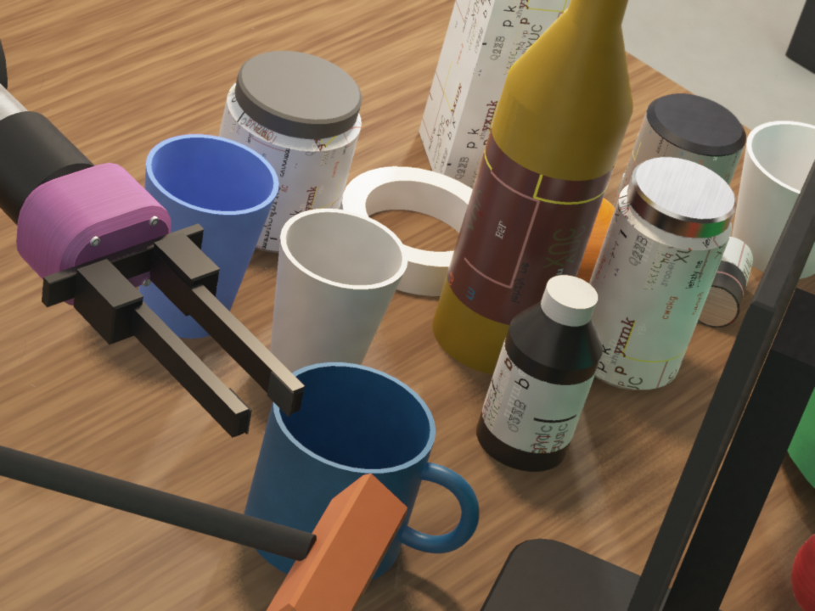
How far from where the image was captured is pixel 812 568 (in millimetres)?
1370

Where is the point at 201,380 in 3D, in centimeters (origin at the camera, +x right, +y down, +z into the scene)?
(-9.5, 3.5, 113.2)

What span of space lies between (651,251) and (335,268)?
188 millimetres

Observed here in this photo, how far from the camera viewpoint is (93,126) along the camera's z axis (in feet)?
5.31

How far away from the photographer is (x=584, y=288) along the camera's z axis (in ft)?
4.60

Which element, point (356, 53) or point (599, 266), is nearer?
point (599, 266)

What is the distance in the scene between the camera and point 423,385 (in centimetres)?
148.4

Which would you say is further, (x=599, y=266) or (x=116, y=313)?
(x=599, y=266)

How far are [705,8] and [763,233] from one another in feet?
7.25

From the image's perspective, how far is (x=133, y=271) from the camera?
120.1 centimetres

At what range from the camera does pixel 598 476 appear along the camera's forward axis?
1455 millimetres

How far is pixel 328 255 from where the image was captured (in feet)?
4.79

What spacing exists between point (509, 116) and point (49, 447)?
0.32 meters

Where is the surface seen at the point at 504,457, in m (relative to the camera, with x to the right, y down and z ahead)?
(0.057, 0.089, 1.441)

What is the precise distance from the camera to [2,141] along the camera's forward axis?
122.6 centimetres

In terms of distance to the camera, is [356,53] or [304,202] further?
[356,53]

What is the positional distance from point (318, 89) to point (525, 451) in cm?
26.6
